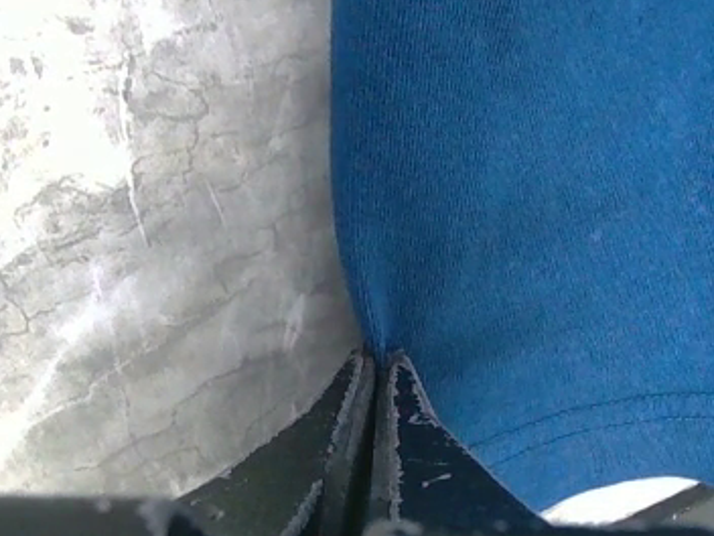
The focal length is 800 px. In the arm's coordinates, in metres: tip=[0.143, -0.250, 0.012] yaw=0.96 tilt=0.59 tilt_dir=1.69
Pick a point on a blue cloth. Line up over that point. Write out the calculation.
Blue cloth: at (700, 55)
Where the gripper would land: (372, 361)
Error right in the image ~ 0.062 m
Error up in the image ~ 0.053 m
Image right, in the arm's axes = (cos(yaw), sin(yaw)) = (cos(0.96), sin(0.96)) = (0.574, 0.819)
Image up, in the arm's axes = (-sin(yaw), cos(yaw)) = (-0.819, 0.574)
Move = error right * image right + error up * image up = 0.062 * (0.574, 0.819) + 0.053 * (-0.819, 0.574) = (-0.008, 0.081) m
New position = tip + move = (0.143, -0.250) + (-0.008, 0.081) = (0.135, -0.169) m
Length of the move = sqrt((-0.008)**2 + 0.081**2) = 0.081 m
Lined up before moving (within 0.02 m)? 0.081 >= 0.02, so no
